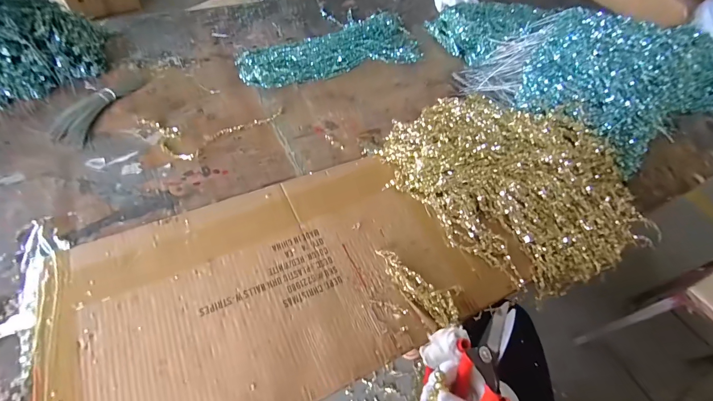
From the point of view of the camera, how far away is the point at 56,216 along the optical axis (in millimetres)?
459

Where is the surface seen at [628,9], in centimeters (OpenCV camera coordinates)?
(109.9, -77.1, 136.5)

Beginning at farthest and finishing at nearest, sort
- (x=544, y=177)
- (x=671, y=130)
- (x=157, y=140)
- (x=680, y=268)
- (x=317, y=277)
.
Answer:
(x=680, y=268), (x=671, y=130), (x=157, y=140), (x=544, y=177), (x=317, y=277)

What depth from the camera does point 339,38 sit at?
0.755 m

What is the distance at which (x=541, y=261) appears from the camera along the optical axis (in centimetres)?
47.7

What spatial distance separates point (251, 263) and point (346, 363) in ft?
0.569

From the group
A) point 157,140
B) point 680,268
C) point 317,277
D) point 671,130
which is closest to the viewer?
point 317,277

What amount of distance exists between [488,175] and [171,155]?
49.7 centimetres

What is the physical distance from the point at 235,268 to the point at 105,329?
5.91 inches

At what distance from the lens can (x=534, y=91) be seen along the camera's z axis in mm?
556

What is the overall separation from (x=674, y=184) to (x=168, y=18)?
1088mm

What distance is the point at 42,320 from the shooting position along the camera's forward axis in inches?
14.86

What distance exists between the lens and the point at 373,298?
43.4cm

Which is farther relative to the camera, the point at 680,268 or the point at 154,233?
the point at 680,268

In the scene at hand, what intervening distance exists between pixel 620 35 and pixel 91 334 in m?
0.816

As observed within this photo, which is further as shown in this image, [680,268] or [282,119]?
[680,268]

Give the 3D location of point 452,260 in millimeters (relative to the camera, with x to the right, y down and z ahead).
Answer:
(135, 84, 475)

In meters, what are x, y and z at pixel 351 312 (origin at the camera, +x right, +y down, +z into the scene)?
(-0.006, 0.140, 0.420)

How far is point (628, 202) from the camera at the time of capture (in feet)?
1.719

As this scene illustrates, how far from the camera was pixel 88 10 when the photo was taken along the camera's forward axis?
1723 millimetres

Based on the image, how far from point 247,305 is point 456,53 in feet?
2.326

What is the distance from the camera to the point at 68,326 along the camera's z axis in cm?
37.7

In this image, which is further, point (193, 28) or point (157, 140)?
point (193, 28)
